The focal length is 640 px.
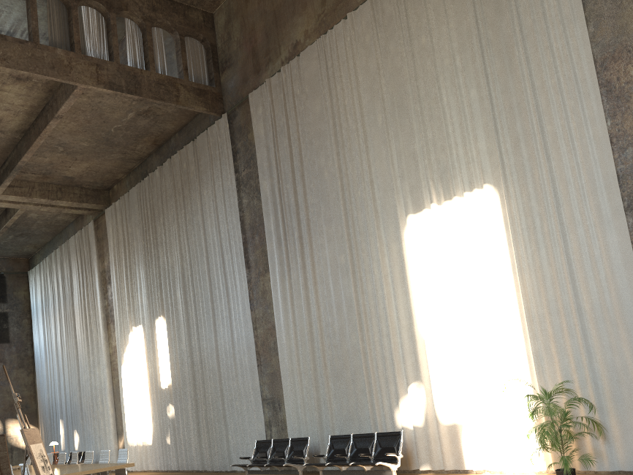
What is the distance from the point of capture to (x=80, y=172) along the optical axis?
20140 millimetres

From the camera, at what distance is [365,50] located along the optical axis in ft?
41.0

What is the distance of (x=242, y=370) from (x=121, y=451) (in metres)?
3.52

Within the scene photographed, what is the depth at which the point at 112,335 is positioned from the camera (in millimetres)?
21156

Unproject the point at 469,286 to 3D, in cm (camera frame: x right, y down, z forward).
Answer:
(243, 78, 1022)

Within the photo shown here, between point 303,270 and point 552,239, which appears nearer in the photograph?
point 552,239

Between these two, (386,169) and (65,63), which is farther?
(65,63)

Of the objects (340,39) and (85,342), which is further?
(85,342)

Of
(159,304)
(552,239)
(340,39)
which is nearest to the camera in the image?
(552,239)

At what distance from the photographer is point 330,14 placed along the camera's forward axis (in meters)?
13.6

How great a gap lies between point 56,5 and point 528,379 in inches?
494

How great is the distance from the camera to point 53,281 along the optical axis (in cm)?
2537

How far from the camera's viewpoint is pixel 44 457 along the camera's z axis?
18.0 ft

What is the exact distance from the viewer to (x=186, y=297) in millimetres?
17199

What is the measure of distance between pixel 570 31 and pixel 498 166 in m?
2.02

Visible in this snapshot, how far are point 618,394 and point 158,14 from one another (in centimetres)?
1315

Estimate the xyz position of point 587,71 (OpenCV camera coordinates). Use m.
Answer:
(3.67, -2.23, 9.13)

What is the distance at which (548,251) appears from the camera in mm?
9270

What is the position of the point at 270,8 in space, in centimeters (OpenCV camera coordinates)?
(-106, -513, 1523)

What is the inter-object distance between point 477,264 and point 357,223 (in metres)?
2.87

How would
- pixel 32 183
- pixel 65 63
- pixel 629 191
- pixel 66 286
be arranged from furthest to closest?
pixel 66 286, pixel 32 183, pixel 65 63, pixel 629 191

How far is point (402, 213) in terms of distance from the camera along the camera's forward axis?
11.5 m

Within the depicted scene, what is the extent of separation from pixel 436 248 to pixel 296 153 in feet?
14.1
